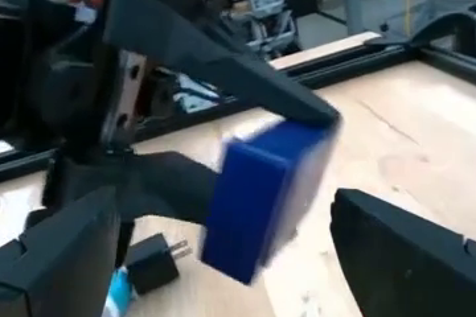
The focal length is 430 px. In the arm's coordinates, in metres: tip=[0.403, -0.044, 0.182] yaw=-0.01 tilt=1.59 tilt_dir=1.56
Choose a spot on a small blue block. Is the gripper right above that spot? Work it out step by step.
Small blue block: at (275, 164)
Where the gripper would land: (223, 202)
Gap right in the image: about 0.015 m
Gap up in the image: about -0.004 m
Image right, in the arm's axes = (cos(yaw), sin(yaw)) = (cos(-0.01), sin(-0.01)) = (1.000, -0.010)
Image up, in the arm's axes = (-sin(yaw), cos(yaw)) = (0.010, 1.000)
Move = gap right * image right + gap up * image up = 0.015 * (1.000, -0.010) + (-0.004) * (0.010, 1.000) = (0.015, -0.004) m
Goal = tip + move = (0.403, -0.044) + (0.015, -0.004) = (0.418, -0.048) m
Length of the move = sqrt(0.015^2 + (-0.004)^2) = 0.016 m
Lined up (within 0.02 m)? 0.016 < 0.02, so yes
